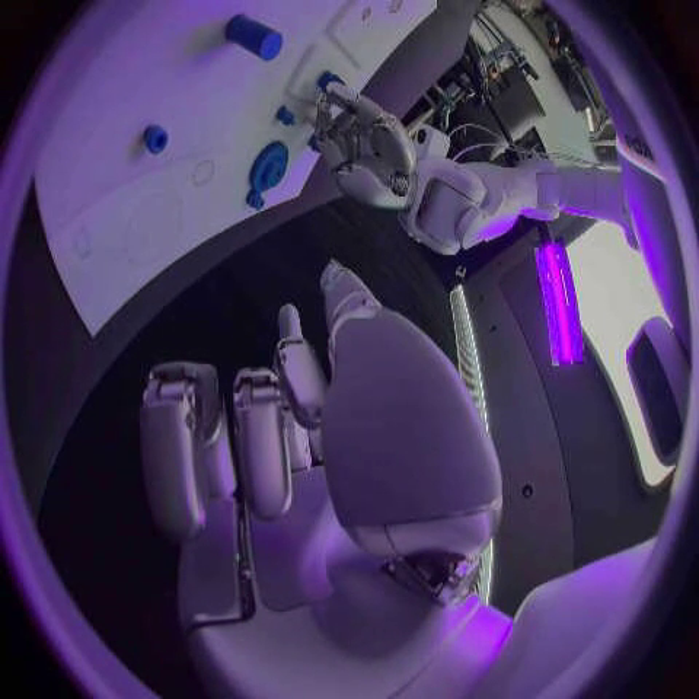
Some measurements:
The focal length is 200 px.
Between the spot at <192, 271> and the spot at <306, 149>, how far is it in centimeters?
Answer: 23.6 centimeters
am i right that the spot at <204, 195> is further from camera than the spot at <306, 149>
Write 1 for yes and 0 for no.
Answer: 0
What's the length of the vector from the spot at <204, 195> to the spot at <241, 198> in centimeters?
Answer: 7.0 centimeters
